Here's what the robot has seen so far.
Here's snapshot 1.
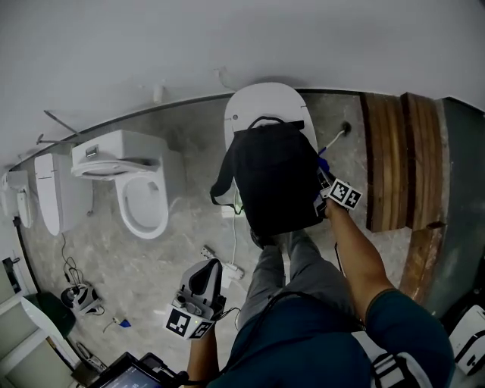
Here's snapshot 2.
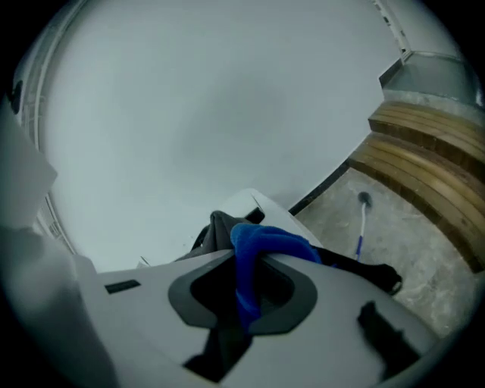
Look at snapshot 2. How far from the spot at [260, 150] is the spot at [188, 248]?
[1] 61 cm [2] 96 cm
[2]
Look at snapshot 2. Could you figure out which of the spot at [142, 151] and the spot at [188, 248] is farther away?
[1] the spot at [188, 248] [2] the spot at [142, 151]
[1]
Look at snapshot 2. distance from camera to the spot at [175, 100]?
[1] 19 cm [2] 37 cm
[2]
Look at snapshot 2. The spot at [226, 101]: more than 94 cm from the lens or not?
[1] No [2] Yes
[1]
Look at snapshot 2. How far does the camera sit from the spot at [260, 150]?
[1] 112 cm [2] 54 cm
[2]
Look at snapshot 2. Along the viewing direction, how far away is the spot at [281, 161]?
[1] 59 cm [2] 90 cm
[1]
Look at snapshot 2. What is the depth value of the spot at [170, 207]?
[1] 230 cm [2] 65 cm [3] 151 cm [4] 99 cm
[2]
